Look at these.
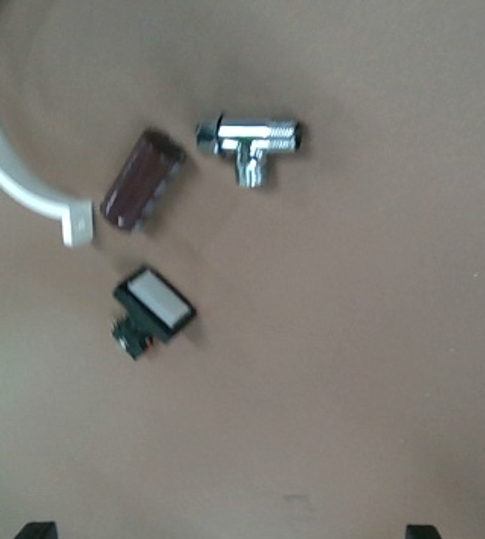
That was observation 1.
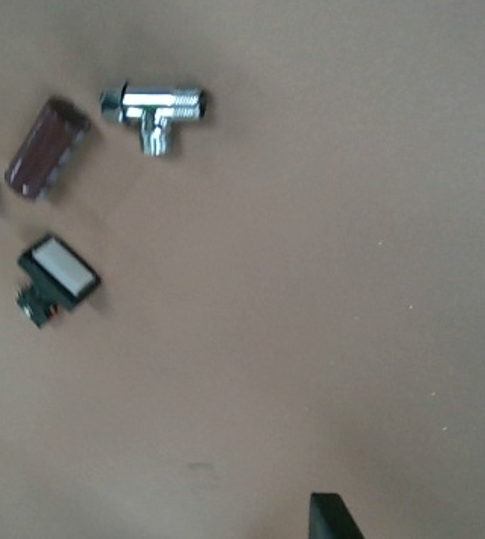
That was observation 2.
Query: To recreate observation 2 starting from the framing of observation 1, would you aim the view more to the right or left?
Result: right
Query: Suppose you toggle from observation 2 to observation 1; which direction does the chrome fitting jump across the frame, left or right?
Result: right
